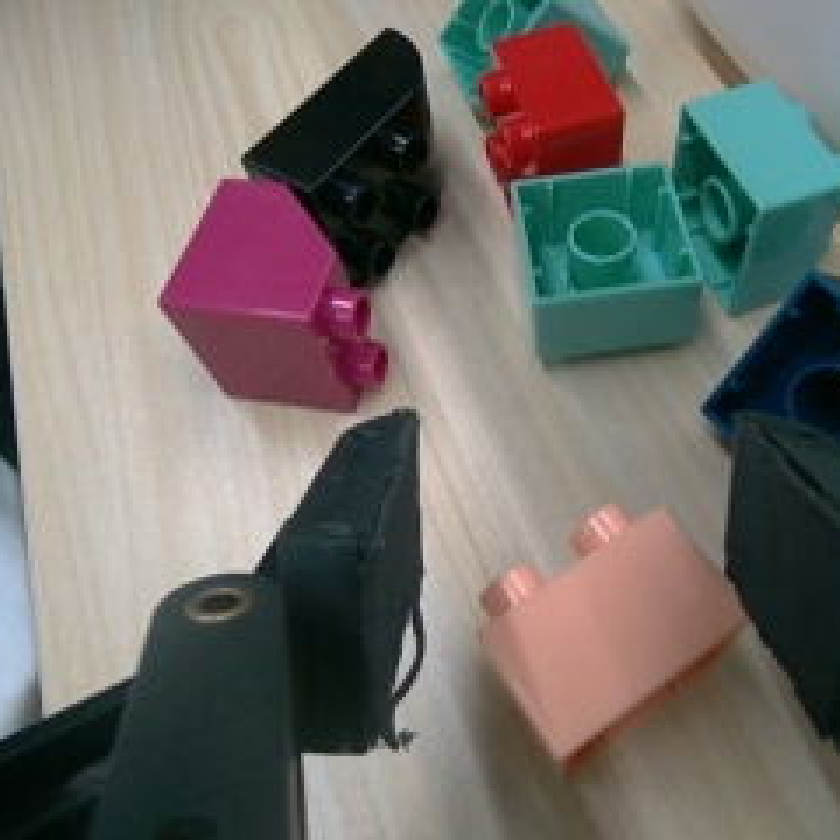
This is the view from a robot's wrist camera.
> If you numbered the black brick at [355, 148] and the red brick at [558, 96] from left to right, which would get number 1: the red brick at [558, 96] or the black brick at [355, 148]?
the black brick
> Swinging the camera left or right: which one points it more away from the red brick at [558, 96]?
left
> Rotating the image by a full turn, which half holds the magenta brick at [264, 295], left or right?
left
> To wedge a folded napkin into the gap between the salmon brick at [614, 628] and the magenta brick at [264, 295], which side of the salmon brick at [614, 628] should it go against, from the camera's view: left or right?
left
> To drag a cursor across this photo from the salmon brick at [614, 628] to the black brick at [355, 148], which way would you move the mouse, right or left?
left
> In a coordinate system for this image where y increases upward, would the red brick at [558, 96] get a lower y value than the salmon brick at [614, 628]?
no
